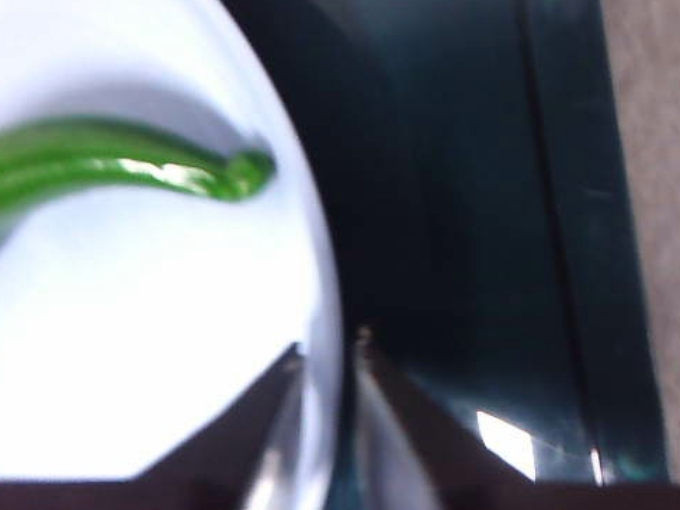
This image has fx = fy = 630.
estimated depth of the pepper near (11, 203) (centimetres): 14.3
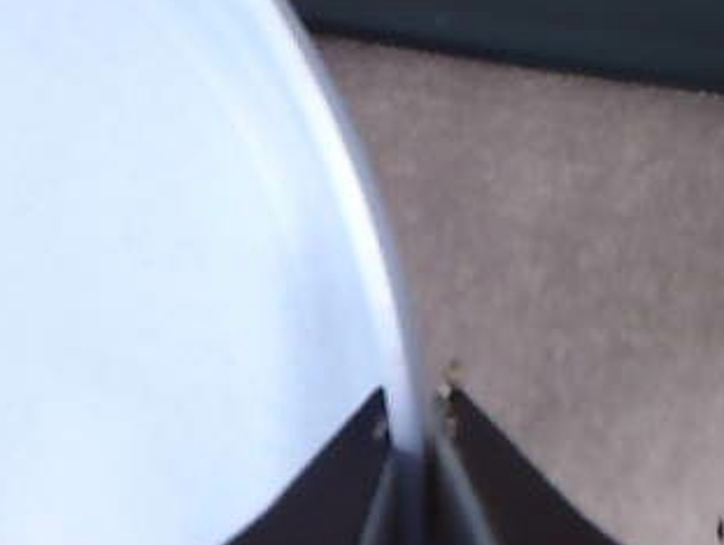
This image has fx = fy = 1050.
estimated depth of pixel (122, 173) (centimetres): 16.2
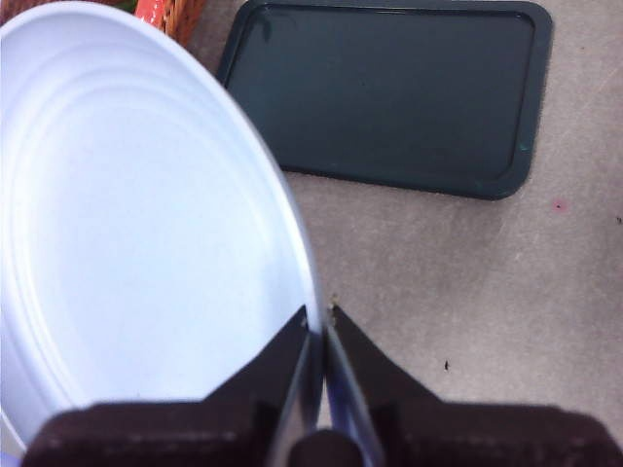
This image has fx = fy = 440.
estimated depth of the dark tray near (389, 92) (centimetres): 36.0
